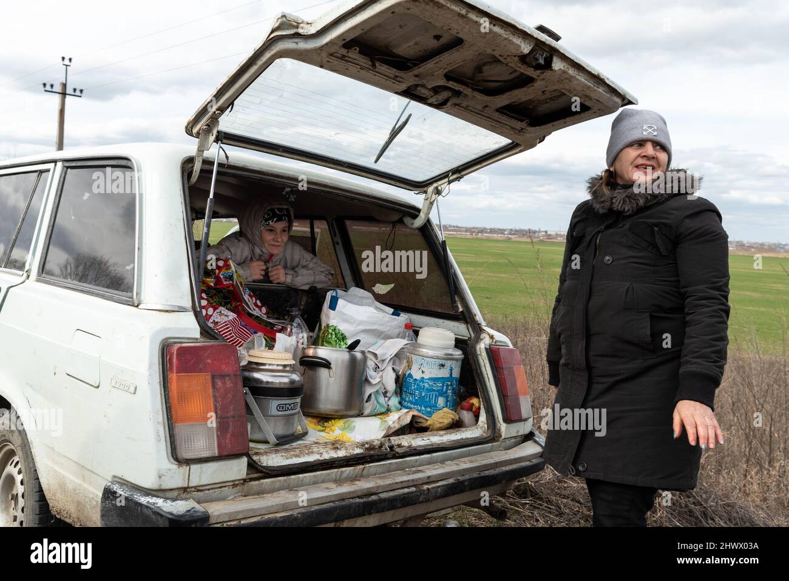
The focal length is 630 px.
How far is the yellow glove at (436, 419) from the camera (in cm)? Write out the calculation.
Edges: (414, 426), (458, 415)
Physical size: about 21.6 cm
Apparent size = sqrt((458 - 414)^2 + (426 - 415)^2) = 45 px
Distance = focal length * physical size / apparent size = 630 * 21.6 / 45 = 302.4 cm
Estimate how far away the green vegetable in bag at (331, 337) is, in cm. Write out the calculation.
Edges: (317, 339), (347, 339)
Physical size: about 16.7 cm
Apparent size = 347 - 317 = 30 px
Distance = focal length * physical size / apparent size = 630 * 16.7 / 30 = 350.7 cm
